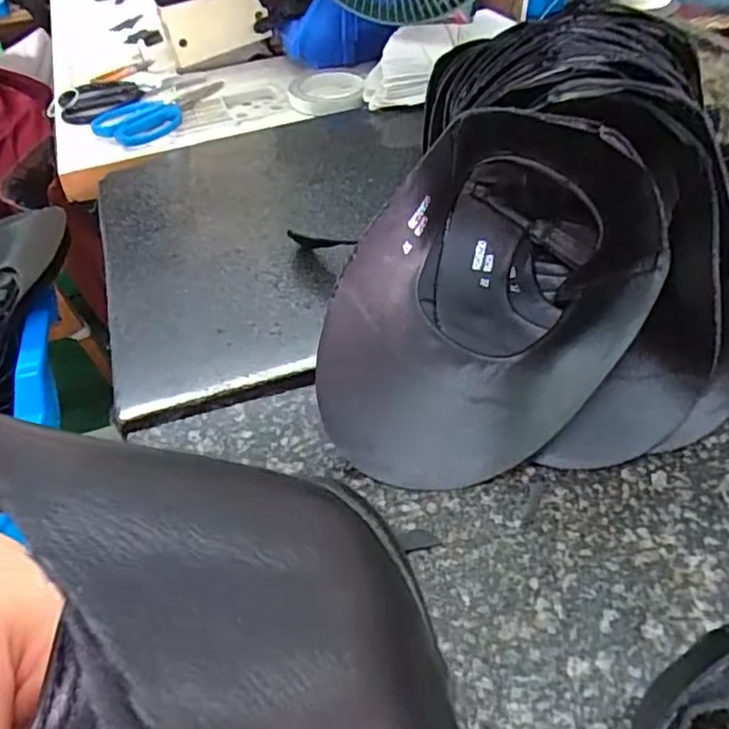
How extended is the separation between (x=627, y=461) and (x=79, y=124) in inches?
28.32

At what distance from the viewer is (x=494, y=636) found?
296 millimetres

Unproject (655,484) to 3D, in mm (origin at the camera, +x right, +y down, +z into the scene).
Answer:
(150, 61, 353)

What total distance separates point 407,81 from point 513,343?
0.407 m

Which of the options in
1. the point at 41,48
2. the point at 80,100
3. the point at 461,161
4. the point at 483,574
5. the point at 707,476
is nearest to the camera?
the point at 483,574

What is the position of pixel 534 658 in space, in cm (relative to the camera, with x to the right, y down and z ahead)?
(7.2, 12.6, 29.0)

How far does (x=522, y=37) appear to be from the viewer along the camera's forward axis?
50.5cm

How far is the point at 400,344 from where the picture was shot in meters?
0.371

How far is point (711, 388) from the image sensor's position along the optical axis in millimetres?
365

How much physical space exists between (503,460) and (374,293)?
0.114 metres

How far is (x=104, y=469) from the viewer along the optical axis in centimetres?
9.3

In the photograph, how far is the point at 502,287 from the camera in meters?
0.420

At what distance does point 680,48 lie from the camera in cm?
44.3

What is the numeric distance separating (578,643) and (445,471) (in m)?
0.100

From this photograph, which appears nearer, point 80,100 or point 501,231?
point 501,231

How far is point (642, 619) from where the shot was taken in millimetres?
303

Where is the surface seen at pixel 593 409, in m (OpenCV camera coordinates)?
(0.126, 0.024, 0.370)

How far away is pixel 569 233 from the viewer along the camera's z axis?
432 millimetres

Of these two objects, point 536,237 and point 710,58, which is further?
point 710,58

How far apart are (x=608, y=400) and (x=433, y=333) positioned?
0.103m

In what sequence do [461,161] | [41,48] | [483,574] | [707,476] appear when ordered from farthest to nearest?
[41,48]
[461,161]
[707,476]
[483,574]

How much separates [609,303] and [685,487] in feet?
0.342

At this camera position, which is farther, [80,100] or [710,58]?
[80,100]
